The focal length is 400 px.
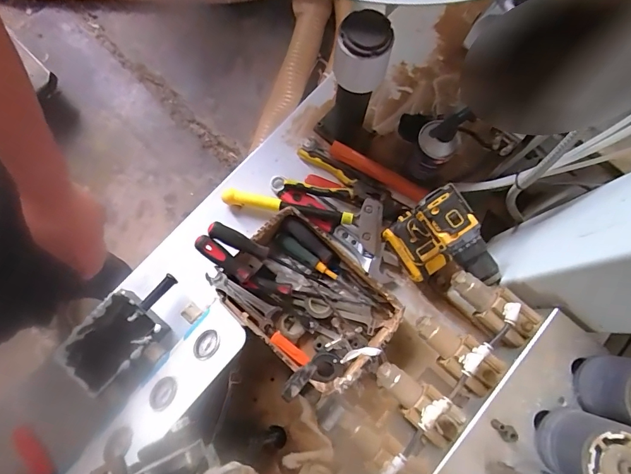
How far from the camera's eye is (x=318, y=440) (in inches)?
27.73

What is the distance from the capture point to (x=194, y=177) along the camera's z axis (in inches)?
54.29

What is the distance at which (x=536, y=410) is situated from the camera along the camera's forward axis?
1.420 ft

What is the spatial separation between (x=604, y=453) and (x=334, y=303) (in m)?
0.443

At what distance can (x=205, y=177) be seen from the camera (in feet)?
4.543

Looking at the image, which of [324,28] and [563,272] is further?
[324,28]

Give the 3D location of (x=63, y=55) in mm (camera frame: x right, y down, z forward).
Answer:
(-936, -672, 1492)

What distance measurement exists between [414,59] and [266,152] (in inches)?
15.85

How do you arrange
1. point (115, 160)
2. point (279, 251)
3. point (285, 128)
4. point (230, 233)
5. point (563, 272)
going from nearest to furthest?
point (563, 272)
point (230, 233)
point (279, 251)
point (285, 128)
point (115, 160)

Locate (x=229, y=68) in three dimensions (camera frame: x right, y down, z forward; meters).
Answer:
(-0.306, -0.599, 1.432)

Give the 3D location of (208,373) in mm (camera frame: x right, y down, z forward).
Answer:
(-153, 195, 573)

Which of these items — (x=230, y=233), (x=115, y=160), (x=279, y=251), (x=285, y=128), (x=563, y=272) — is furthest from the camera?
(x=115, y=160)

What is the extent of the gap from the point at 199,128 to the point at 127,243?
1.535 feet

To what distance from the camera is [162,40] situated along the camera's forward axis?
4.746ft

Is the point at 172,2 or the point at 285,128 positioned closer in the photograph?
the point at 285,128

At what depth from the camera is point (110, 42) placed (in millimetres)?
1508

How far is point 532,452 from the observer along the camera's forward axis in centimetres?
42.6

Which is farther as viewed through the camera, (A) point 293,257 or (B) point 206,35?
(B) point 206,35

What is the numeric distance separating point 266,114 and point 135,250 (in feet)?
2.104

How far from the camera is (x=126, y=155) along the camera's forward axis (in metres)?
1.394

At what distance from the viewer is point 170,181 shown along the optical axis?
4.526ft

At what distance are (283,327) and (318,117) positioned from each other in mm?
421

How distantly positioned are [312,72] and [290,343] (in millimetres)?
1124
